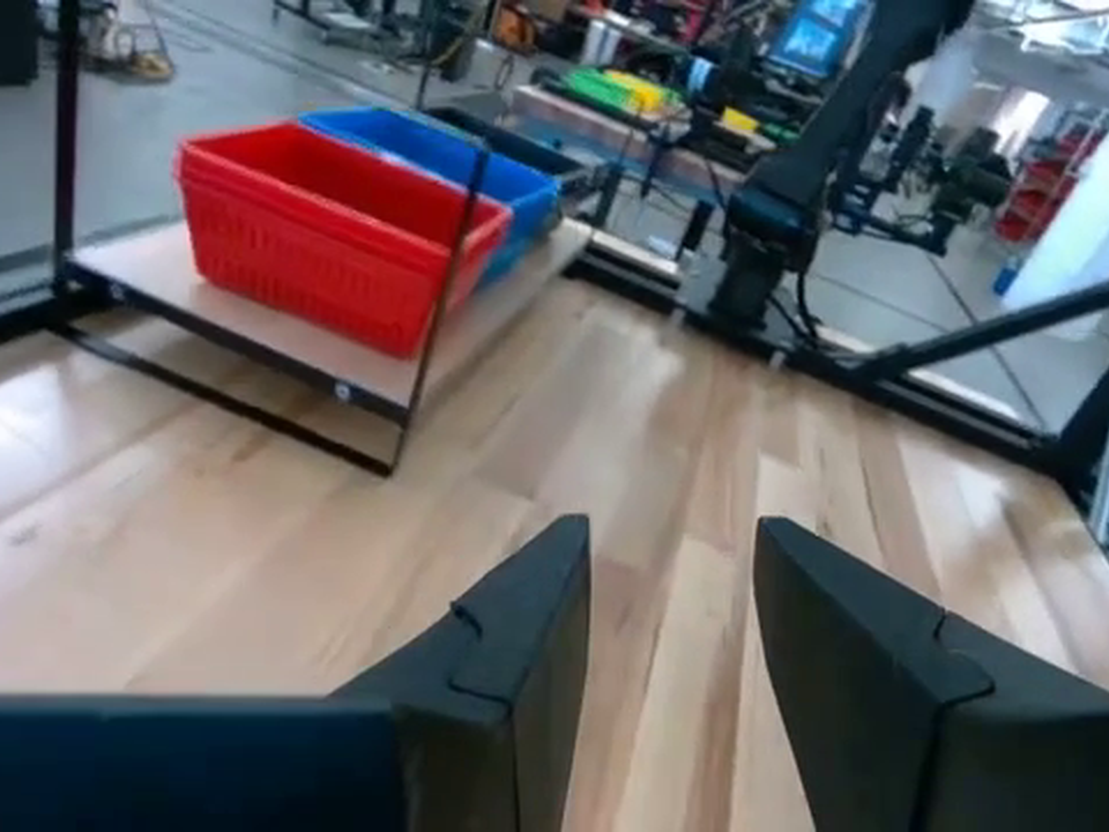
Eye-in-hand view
- Is the blue basket at (419, 139) positioned nearer to the camera than the red basket at (322, 223), or farther away from it? Answer with closer or farther.
- farther
- I need to know whether the red basket at (322, 223) is narrow enough for fingers that open to 20 centimeters. Is it?
- yes
